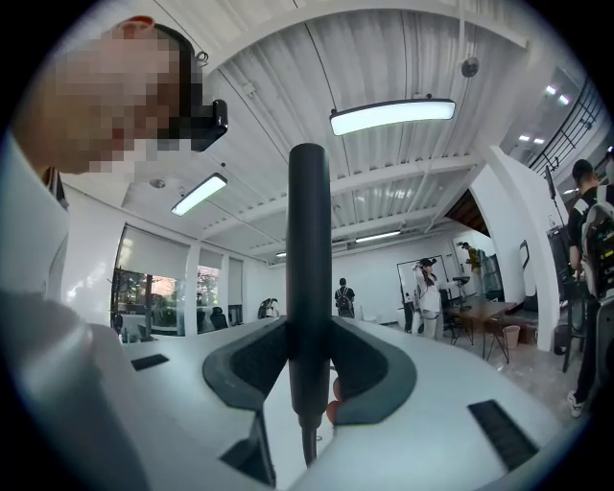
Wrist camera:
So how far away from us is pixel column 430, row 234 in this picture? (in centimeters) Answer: 373.8
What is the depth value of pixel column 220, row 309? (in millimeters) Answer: 3004
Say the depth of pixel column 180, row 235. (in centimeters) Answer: 256.5
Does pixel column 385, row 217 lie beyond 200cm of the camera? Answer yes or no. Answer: Yes
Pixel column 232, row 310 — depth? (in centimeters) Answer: 372.0
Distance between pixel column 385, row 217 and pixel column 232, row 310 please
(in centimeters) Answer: 485.9
